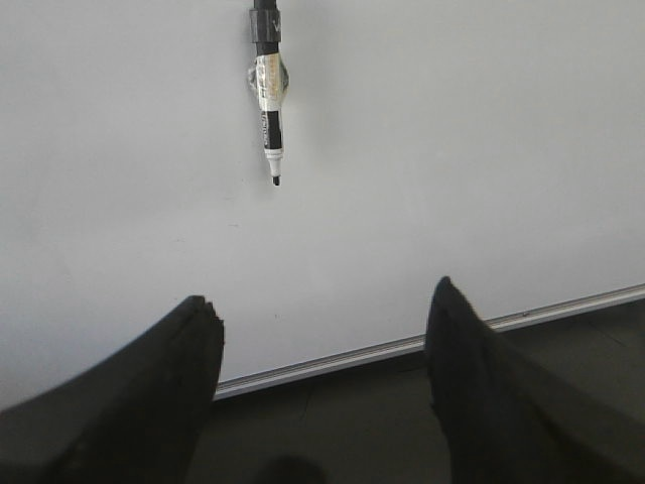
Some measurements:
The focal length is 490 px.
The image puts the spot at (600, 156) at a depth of 444 mm.
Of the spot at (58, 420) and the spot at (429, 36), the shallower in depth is the spot at (58, 420).
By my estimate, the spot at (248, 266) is 429 mm from the camera.
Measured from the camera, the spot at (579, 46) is 401 mm away.
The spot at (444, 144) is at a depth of 415 mm.
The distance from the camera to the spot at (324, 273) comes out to 444 mm.
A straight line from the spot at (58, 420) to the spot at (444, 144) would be 385 mm long.
